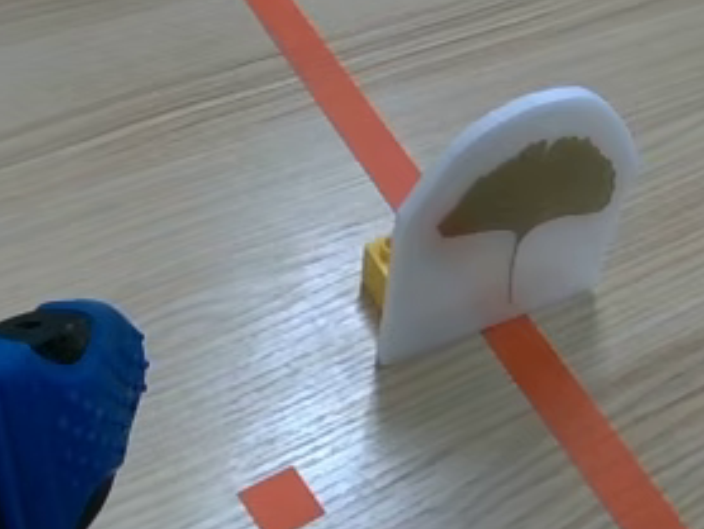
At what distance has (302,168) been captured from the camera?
39.8cm

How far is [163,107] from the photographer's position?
1.355 feet

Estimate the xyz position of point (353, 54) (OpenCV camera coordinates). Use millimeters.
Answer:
(1, -92, 442)

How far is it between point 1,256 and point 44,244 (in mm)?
15

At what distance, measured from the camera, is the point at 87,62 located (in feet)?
1.401

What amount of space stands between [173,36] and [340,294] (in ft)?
0.506

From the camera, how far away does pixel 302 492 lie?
0.311 meters

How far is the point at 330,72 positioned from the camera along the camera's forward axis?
43.4 cm

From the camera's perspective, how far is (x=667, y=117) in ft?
1.419

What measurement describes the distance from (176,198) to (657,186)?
19.4 cm

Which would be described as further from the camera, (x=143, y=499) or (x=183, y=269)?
(x=183, y=269)

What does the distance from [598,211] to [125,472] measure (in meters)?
0.176

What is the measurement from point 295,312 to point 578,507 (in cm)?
11.8

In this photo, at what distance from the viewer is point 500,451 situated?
1.064ft

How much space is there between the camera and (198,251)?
368 millimetres

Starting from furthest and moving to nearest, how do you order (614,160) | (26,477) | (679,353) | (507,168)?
1. (679,353)
2. (614,160)
3. (507,168)
4. (26,477)

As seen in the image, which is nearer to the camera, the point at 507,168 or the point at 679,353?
the point at 507,168

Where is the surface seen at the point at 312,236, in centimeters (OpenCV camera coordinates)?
(-1.4, -1.0, 37.6)

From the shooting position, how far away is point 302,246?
373 millimetres

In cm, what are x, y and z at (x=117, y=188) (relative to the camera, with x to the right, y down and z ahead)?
(-8.9, -2.9, 38.5)

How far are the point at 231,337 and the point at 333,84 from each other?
5.36 inches

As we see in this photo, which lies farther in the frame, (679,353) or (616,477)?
(679,353)

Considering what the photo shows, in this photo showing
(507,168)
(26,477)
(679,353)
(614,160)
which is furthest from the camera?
(679,353)
